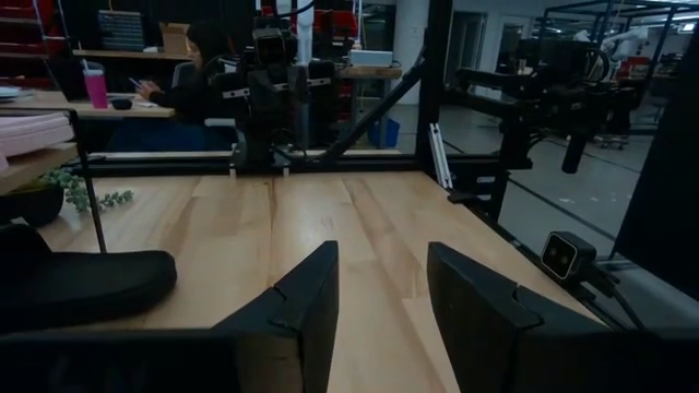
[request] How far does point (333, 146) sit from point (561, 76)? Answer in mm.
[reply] 517 millimeters
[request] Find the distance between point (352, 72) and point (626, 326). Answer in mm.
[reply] 2325 millimeters
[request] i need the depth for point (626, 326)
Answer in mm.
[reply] 351 millimeters
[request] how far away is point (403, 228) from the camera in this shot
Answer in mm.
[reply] 549 millimeters
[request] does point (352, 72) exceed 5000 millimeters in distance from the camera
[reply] no
